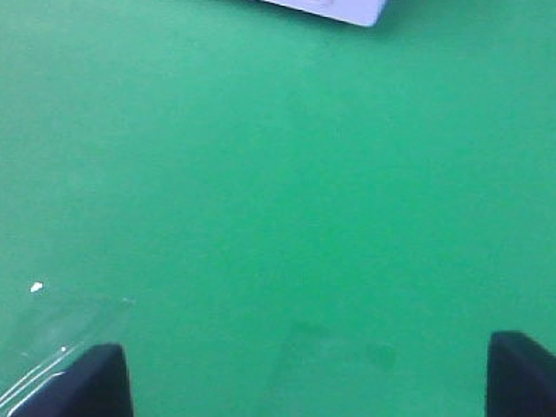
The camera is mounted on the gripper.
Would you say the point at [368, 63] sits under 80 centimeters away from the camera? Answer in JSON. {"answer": true}
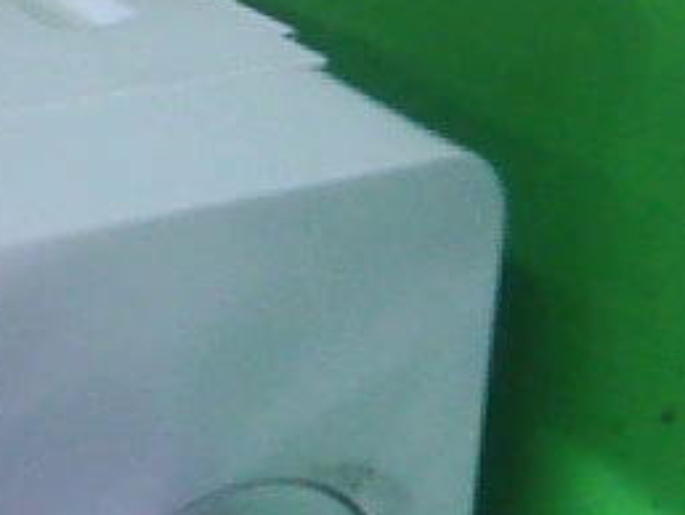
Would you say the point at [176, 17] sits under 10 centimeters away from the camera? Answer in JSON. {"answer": false}
